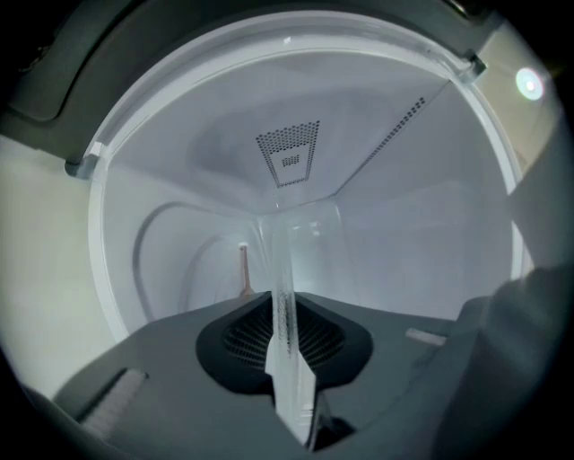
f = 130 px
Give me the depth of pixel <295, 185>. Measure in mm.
About 219 millimeters from the camera.
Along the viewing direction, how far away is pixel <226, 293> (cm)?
Close to 12.6 centimeters.
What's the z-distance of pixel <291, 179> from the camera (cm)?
That's 19.4 centimeters.
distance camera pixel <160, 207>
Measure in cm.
Approximately 6.5 centimeters.
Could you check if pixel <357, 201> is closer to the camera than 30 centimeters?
yes
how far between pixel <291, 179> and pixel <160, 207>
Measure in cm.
It's about 16.6 centimeters.
